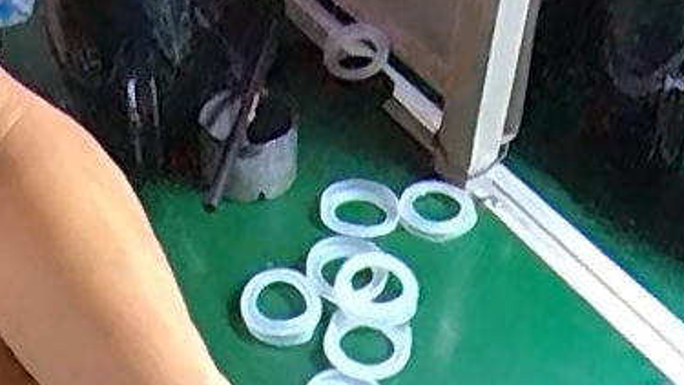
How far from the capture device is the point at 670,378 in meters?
0.686

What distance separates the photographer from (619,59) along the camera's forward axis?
33.57 inches

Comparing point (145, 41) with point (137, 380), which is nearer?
point (137, 380)

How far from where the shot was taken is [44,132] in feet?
1.364

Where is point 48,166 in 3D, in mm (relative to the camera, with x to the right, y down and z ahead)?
(-114, -10, 404)

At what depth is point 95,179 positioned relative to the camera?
410 mm

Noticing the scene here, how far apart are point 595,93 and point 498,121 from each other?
7.84 inches

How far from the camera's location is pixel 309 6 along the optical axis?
0.989 m

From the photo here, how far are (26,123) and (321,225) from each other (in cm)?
39.0

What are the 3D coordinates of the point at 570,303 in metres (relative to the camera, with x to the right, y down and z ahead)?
(0.164, 0.080, 0.738)

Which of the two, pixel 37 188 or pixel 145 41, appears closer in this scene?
pixel 37 188

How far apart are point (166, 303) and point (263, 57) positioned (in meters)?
0.448

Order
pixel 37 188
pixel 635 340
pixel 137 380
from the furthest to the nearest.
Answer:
pixel 635 340 → pixel 37 188 → pixel 137 380

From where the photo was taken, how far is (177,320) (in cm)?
38.2

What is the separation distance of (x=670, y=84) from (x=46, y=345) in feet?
1.865

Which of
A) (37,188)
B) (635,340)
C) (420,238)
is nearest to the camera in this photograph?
(37,188)

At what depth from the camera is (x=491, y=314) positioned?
0.741 meters

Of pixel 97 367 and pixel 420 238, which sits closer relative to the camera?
pixel 97 367

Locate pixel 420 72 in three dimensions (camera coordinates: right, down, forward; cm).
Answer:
(6.7, -10.3, 88.7)

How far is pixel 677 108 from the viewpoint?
81.4cm

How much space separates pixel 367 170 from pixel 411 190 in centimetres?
4.2

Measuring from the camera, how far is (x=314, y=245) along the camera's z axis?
0.761 m

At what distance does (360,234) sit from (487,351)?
5.26 inches
